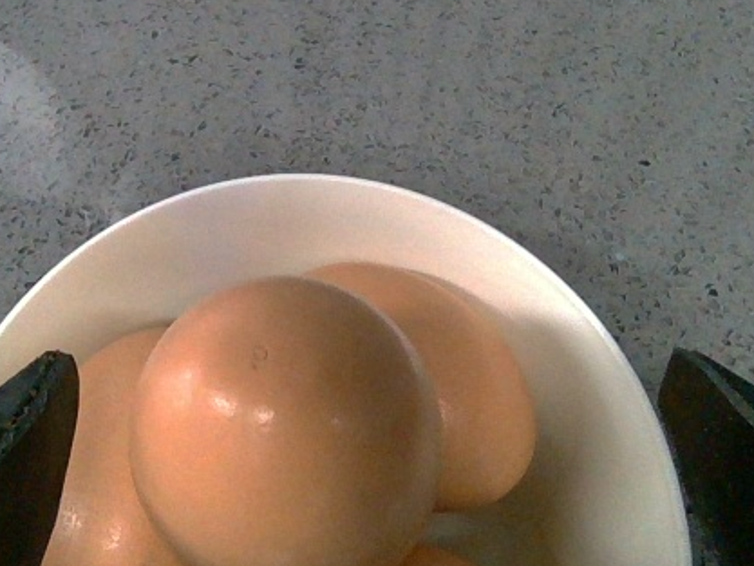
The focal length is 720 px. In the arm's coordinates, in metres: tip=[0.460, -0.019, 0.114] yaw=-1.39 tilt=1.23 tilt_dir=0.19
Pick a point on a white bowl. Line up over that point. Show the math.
White bowl: at (586, 545)
Spot straight below the gripper: (352, 373)
Error right in the image ≈ 0.039 m
Error up in the image ≈ -0.013 m
Image right, in the arm's axes = (cos(yaw), sin(yaw)) = (cos(-1.39), sin(-1.39)) = (0.180, -0.984)
Image up, in the arm's axes = (-sin(yaw), cos(yaw)) = (0.984, 0.180)
Move = error right · image right + error up · image up = 0.039 · (0.180, -0.984) + (-0.013) · (0.984, 0.180) = (-0.006, -0.041) m
Goal = tip + move = (0.460, -0.019) + (-0.006, -0.041) = (0.454, -0.060) m
Distance to move = √((-0.006)² + (-0.041)²) = 0.041 m
Lined up to begin with (within 0.02 m)? 0.041 ≥ 0.02, so no
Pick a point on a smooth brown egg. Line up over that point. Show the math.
Smooth brown egg: at (284, 436)
Spot straight below the gripper: (352, 373)
Error right in the image ≈ -0.009 m
Error up in the image ≈ -0.014 m
Image right, in the arm's axes = (cos(yaw), sin(yaw)) = (cos(-1.39), sin(-1.39)) = (0.180, -0.984)
Image up, in the arm's axes = (-sin(yaw), cos(yaw)) = (0.984, 0.180)
Move = error right · image right + error up · image up = -0.009 · (0.180, -0.984) + (-0.014) · (0.984, 0.180) = (-0.015, 0.006) m
Goal = tip + move = (0.460, -0.019) + (-0.015, 0.006) = (0.445, -0.013) m
Distance to move = √((-0.015)² + 0.006²) = 0.016 m
Lined up to begin with (within 0.02 m)? 0.016 < 0.02, so yes
